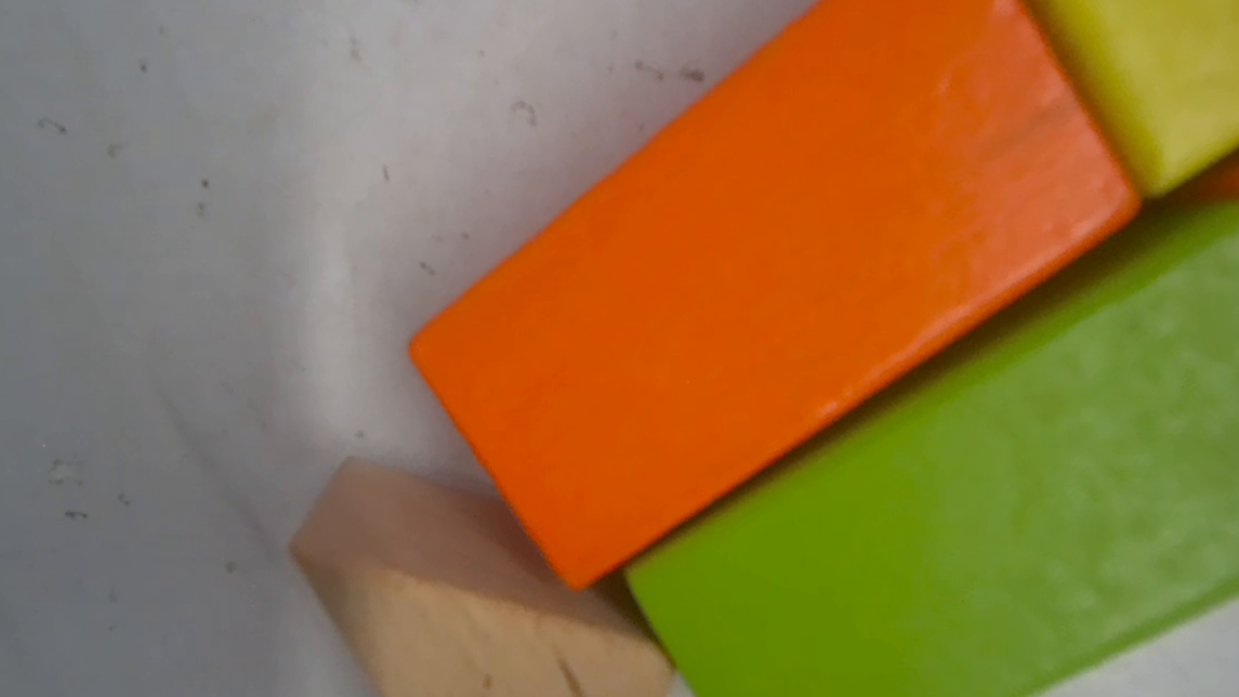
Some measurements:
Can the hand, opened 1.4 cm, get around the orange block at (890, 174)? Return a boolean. False
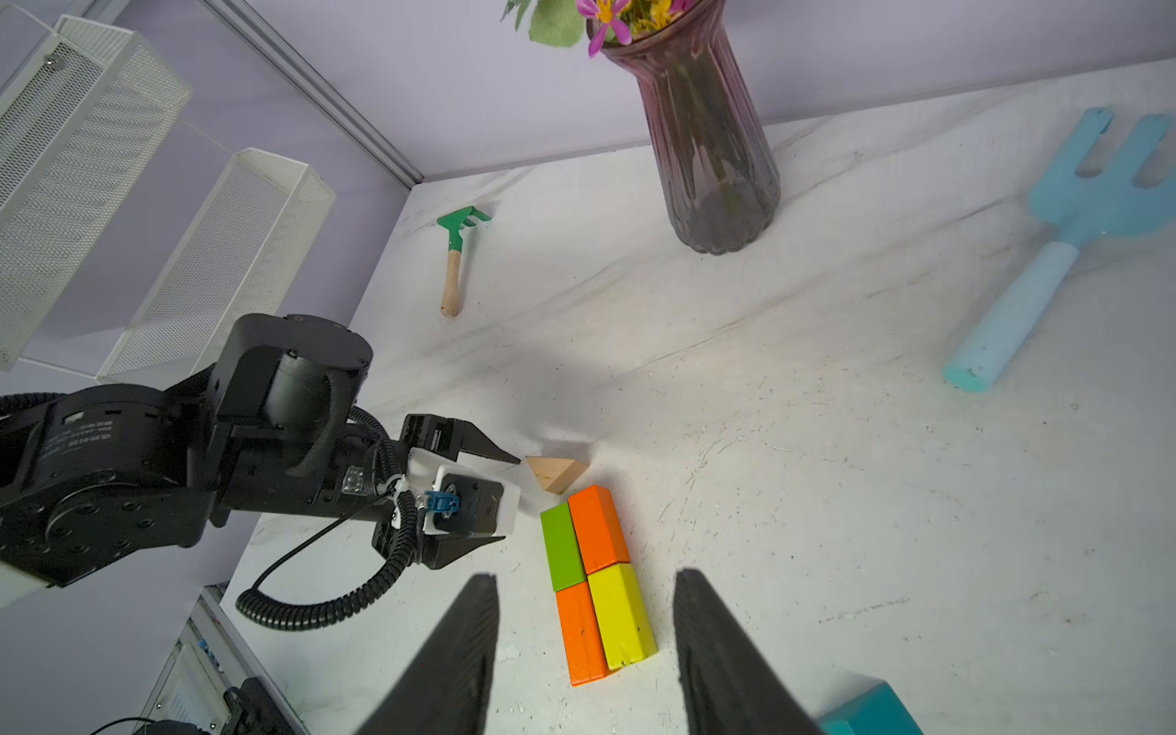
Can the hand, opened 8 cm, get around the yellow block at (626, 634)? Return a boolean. True
